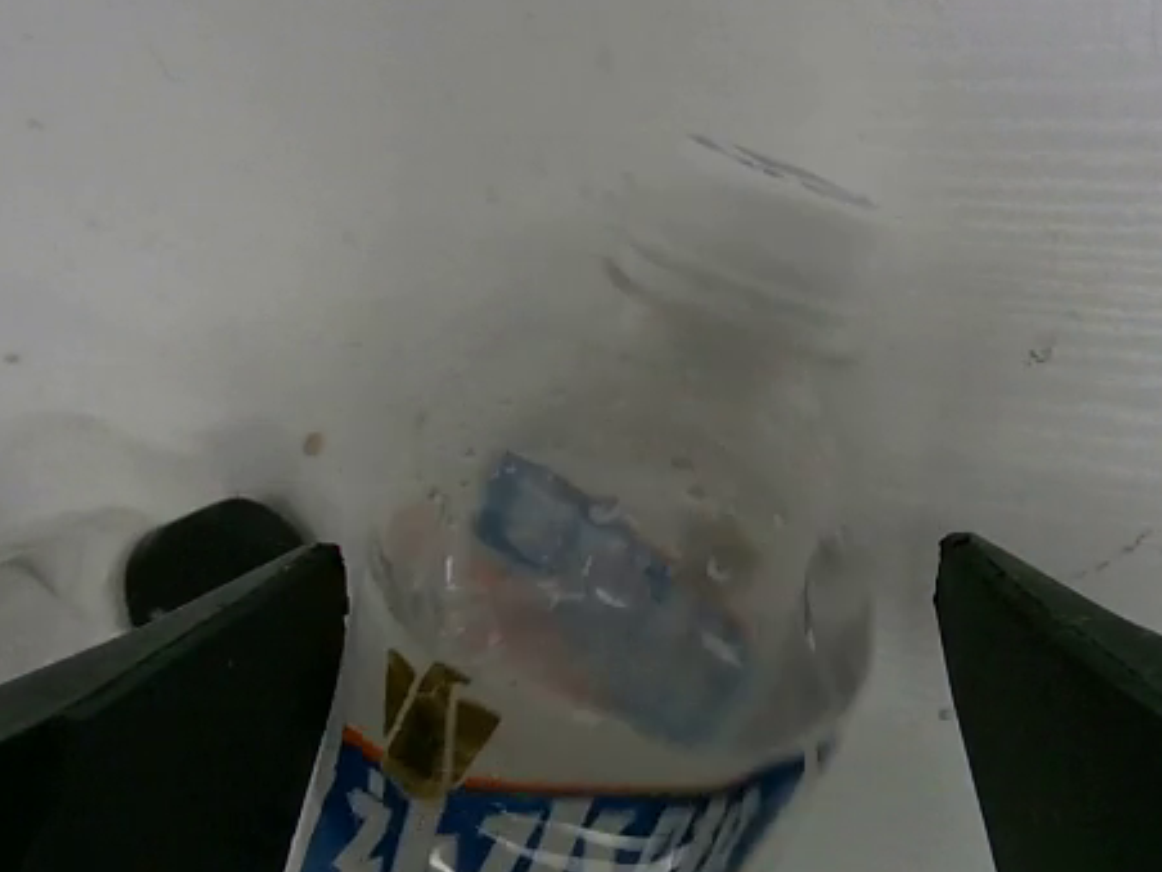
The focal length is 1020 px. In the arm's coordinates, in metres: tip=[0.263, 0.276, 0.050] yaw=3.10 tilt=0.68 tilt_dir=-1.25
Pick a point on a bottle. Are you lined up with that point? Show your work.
Bottle: at (605, 814)
Spot straight below the gripper: (663, 534)
Gap right in the image ≈ 0.004 m
Gap up in the image ≈ -0.023 m
Image right, in the arm's axes = (cos(yaw), sin(yaw)) = (cos(3.10), sin(3.10)) = (-0.999, 0.042)
Image up, in the arm's axes = (-sin(yaw), cos(yaw)) = (-0.042, -0.999)
Move = gap right × image right + gap up × image up = 0.004 × (-0.999, 0.042) + (-0.023) × (-0.042, -0.999) = (-0.003, 0.023) m
Target = tip + move = (0.263, 0.276) + (-0.003, 0.023) = (0.260, 0.299) m
Distance to move = √((-0.003)² + 0.023²) = 0.023 m
Lined up (within 0.02 m)? 0.023 ≥ 0.02, so no
